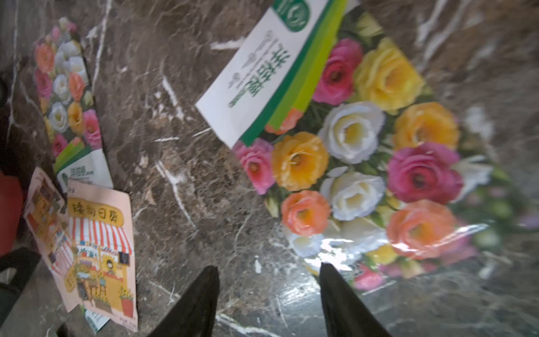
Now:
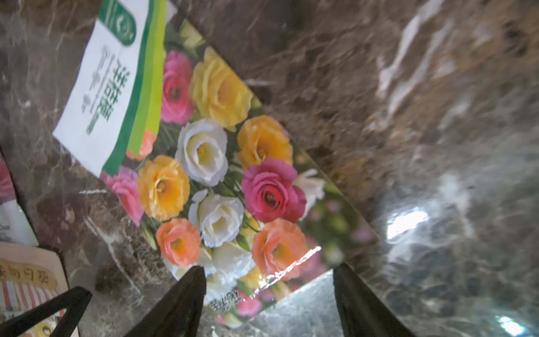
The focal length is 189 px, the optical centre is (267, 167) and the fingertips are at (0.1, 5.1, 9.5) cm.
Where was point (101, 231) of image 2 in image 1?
[169, 173]
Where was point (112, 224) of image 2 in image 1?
[179, 167]
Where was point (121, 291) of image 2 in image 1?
[178, 227]
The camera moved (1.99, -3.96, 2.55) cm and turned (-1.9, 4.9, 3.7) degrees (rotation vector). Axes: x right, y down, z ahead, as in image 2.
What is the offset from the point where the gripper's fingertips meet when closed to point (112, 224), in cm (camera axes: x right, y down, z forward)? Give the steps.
Same point in image 1: (179, 167)
Lens distortion: small
With the camera's turn undone = (179, 167) rotated by (1.9, -4.9, -3.7) degrees = (158, 167)
Disparity in y = 167 - 224 = -57 px
Pixels from centre = 167 - 167 = 0 px
Depth = (focal length * move down - pixels from centre * move ahead) / disparity = (189 * (-3.96) - 0 * 2.55) / (-57) = (-748.44 - 0) / (-57) = -748.44 / (-57) = 13.1 cm
Right of the camera: about -10.8 cm
Down from the camera: about 3.7 cm
Offset = (right, down, depth) - fingertips = (-10.8, 3.7, 13.1) - (0.1, 5.1, 9.5) = (-10.9, -1.4, 3.6) cm
Between the fingers? no
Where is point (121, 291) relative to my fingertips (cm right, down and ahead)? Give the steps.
Same point in image 1: (178, 227)
Lens distortion: small
With the camera's turn undone = (178, 227) rotated by (1.9, -4.9, -3.7) degrees = (163, 229)
Disparity in y = 229 - 291 = -62 px
Pixels from centre = 229 - 167 = 62 px
Depth = (focal length * move down - pixels from centre * move ahead) / disparity = (189 * (-3.96) - 62 * 2.55) / (-62) = (-748.44 - 158.1) / (-62) = -906.54 / (-62) = 14.6 cm
Right of the camera: about -11.4 cm
Down from the camera: about 9.0 cm
Offset = (right, down, depth) - fingertips = (-11.4, 9.0, 14.6) - (0.1, 5.1, 9.5) = (-11.5, 3.9, 5.1) cm
Between the fingers? no
